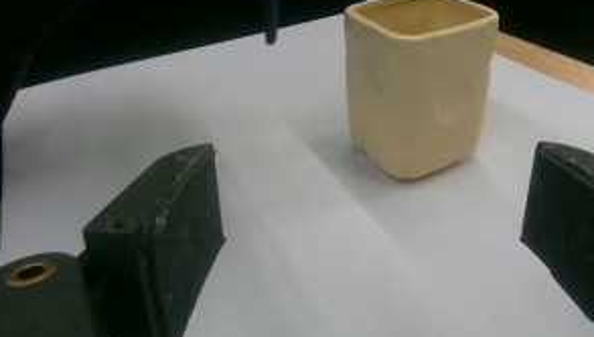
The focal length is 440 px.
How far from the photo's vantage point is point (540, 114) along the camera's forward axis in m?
0.378

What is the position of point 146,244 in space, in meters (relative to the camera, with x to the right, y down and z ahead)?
(-0.024, 0.013, 0.075)

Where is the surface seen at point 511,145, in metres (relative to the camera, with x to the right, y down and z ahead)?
(0.176, -0.019, 0.345)

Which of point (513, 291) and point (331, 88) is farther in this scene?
point (331, 88)

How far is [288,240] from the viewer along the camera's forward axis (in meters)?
0.286

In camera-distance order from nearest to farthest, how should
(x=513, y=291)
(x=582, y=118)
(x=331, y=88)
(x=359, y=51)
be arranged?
1. (x=513, y=291)
2. (x=359, y=51)
3. (x=582, y=118)
4. (x=331, y=88)

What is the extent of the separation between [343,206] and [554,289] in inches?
5.54

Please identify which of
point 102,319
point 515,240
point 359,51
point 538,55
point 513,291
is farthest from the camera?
point 538,55

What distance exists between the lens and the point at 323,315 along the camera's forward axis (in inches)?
9.31

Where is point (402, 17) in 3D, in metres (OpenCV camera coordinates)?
(0.079, -0.113, 0.326)

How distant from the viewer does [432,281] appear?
0.807ft

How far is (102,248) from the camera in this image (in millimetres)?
74

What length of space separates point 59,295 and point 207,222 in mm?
37

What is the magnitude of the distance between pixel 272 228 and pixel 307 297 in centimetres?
6.3

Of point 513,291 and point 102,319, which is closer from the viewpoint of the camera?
point 102,319

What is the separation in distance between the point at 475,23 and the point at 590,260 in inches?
8.86

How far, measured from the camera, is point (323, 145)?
373 mm

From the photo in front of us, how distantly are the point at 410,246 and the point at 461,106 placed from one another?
10.0cm

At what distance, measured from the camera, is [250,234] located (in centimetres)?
29.5

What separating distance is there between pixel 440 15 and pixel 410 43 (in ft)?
0.297

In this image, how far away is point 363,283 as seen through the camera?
251 millimetres

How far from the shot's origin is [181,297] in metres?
0.085

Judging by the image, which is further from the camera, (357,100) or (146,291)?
(357,100)
